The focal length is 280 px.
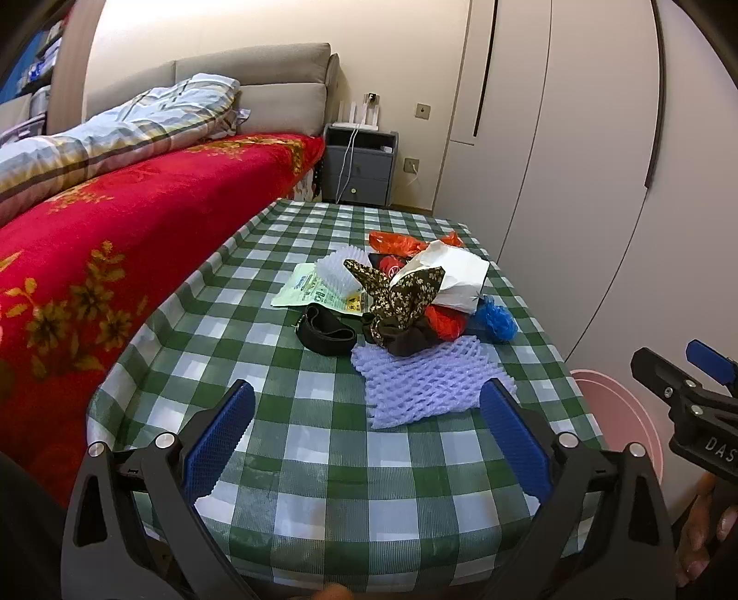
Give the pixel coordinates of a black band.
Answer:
(322,327)

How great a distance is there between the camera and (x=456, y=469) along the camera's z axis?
0.589 feet

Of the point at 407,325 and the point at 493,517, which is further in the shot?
the point at 407,325

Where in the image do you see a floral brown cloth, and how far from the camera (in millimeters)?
(401, 295), 245 millimeters

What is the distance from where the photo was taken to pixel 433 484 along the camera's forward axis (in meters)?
0.168

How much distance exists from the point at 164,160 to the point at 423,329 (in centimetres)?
62.3

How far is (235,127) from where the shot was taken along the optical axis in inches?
39.95

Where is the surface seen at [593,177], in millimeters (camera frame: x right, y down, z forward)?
(479, -262, 416)

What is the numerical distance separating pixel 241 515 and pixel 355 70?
1750mm

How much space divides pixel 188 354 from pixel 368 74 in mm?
1626

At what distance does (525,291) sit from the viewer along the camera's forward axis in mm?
690

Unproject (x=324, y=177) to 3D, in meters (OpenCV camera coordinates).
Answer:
(-0.201, -0.568, 1.205)

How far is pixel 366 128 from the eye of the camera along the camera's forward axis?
4.239ft

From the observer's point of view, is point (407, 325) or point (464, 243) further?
point (464, 243)

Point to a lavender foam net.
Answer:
(428, 383)

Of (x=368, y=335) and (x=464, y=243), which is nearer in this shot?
(x=368, y=335)

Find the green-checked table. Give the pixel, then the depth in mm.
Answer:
(322, 461), 177 mm

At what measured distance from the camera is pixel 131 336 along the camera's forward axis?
19.7cm

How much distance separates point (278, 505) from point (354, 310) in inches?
8.65

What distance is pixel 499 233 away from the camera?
856 millimetres

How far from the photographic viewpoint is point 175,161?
432mm
